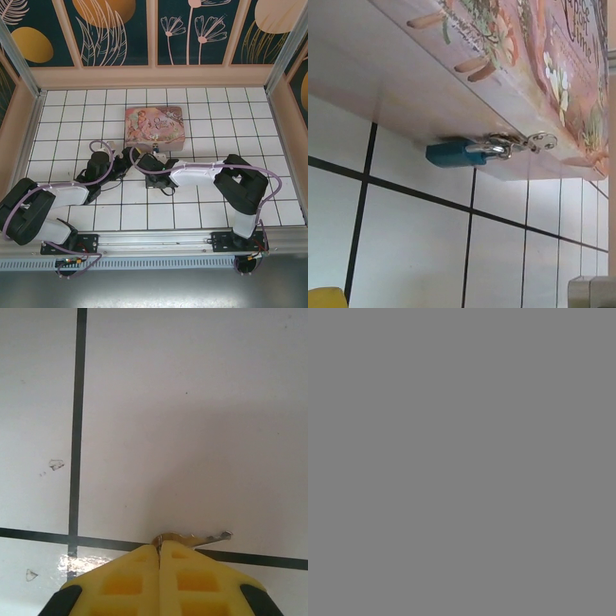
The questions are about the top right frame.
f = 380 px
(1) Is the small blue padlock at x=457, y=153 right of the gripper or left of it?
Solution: left
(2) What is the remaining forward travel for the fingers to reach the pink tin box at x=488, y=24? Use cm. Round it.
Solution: 6
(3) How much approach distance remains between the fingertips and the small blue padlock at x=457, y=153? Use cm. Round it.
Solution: 11
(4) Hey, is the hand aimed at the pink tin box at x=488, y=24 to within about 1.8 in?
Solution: no
